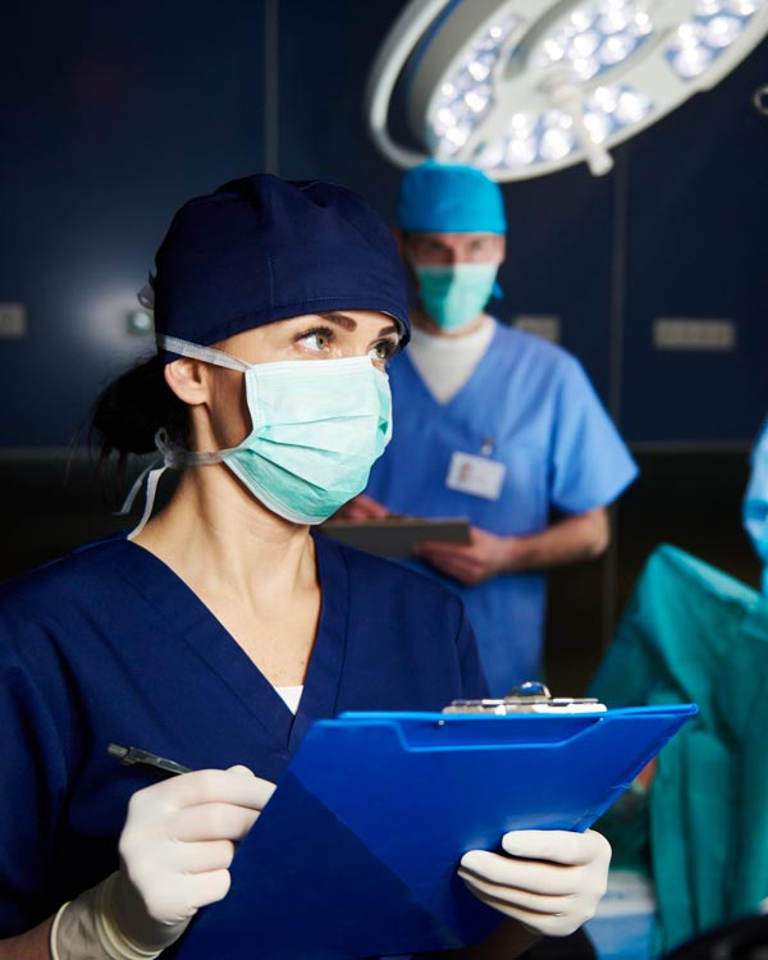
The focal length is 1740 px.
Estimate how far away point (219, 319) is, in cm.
141.6
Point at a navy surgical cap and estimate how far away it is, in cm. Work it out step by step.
Location: (274, 259)
Endpoints: (156, 274), (394, 243)
Size in the image = √((394 - 156)² + (274 - 243)²) = 240 px
Physical size ≈ 19.6 cm
Depth = focal length × physical size / size in the image = 1740 × 19.6 / 240 = 142.1 cm
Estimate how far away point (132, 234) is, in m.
3.071
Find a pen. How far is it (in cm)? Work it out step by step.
Location: (146, 760)
Endpoints: (106, 749), (188, 772)
Size in the image = √((188 - 106)² + (772 - 749)²) = 85 px
Physical size ≈ 6.1 cm
Depth = focal length × physical size / size in the image = 1740 × 6.1 / 85 = 124.9 cm
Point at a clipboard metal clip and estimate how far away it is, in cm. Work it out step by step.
Location: (528, 703)
Endpoints: (443, 708), (604, 704)
Size in the image = √((604 - 443)² + (708 - 704)²) = 161 px
Physical size ≈ 11.1 cm
Depth = focal length × physical size / size in the image = 1740 × 11.1 / 161 = 120.0 cm
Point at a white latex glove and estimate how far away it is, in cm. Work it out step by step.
Location: (542, 878)
Endpoints: (458, 874), (607, 878)
Size in the image = √((607 - 458)² + (878 - 874)²) = 149 px
Physical size ≈ 10.7 cm
Depth = focal length × physical size / size in the image = 1740 × 10.7 / 149 = 125.0 cm
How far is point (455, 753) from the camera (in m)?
1.125
